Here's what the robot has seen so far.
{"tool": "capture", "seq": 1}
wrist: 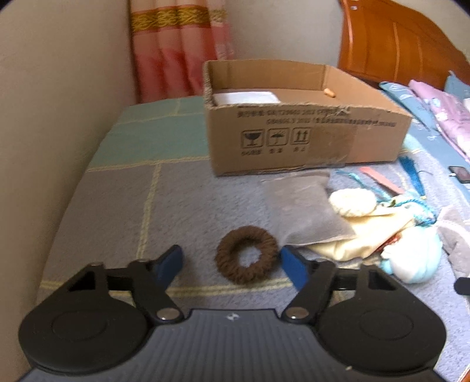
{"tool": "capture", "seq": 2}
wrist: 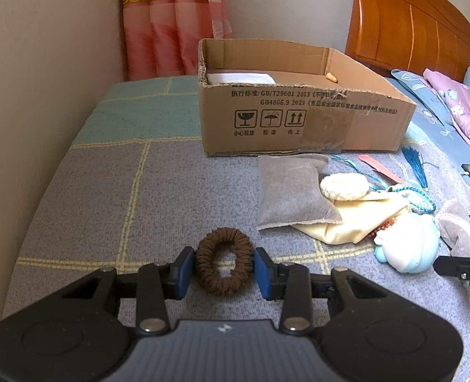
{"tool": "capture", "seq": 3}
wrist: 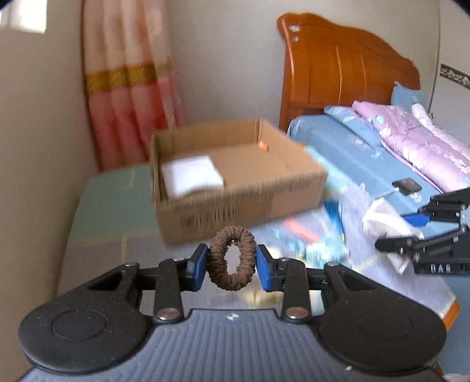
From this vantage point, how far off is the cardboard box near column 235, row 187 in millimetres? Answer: 266 mm.
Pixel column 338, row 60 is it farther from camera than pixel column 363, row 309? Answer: Yes.
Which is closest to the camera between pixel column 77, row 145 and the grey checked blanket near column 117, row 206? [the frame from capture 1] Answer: The grey checked blanket near column 117, row 206.
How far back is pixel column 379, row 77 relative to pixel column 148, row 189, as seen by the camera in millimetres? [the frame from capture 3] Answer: 759 mm.
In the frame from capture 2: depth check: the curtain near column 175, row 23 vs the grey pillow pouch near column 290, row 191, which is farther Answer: The curtain.
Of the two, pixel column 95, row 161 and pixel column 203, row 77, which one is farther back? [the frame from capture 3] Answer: Pixel column 203, row 77.
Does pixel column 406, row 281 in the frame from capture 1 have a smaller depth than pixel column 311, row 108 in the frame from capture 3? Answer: Yes.
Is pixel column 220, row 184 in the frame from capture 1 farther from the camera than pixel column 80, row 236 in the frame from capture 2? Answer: Yes.
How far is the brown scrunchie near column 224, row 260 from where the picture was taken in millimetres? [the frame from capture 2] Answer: 161 mm.
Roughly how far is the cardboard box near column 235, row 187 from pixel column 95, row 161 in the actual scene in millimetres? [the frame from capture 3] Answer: 556 mm.
